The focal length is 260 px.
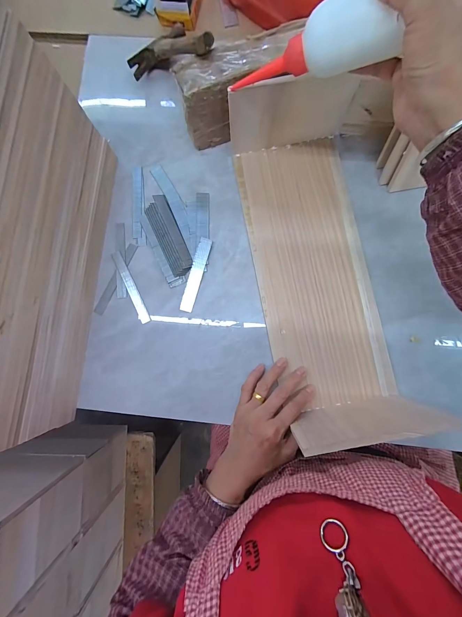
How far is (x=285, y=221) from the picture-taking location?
1.259 ft

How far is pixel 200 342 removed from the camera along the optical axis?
0.377 metres

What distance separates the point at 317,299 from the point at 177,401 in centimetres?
24.6

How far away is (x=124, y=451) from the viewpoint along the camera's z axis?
59.4 cm

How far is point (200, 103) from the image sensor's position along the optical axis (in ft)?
1.079

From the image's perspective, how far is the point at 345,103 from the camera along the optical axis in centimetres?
33.4

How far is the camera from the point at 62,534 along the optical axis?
38.8 cm

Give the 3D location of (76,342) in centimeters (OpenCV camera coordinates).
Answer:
(-21.4, 4.7, 36.3)

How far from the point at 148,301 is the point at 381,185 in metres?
0.387

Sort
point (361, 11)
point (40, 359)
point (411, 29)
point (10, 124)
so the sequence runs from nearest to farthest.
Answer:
point (411, 29), point (361, 11), point (10, 124), point (40, 359)

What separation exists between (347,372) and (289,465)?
0.145 meters

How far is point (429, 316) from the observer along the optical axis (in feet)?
1.193

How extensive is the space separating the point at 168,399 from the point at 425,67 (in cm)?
42.5

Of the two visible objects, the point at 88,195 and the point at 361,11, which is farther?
the point at 88,195

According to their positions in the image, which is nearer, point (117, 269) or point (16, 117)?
point (16, 117)

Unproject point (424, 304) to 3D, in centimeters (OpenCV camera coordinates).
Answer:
(27.1, -0.5, 36.5)

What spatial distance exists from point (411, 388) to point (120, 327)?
1.385 ft

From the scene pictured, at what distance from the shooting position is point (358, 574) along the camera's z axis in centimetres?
17.9

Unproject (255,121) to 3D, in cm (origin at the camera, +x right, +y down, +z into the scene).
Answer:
(3.3, -24.4, 34.1)

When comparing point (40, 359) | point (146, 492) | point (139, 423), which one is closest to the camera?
point (40, 359)

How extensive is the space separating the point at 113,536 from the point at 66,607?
13.6 centimetres

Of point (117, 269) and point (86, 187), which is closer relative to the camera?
point (86, 187)

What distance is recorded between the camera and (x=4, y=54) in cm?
22.9
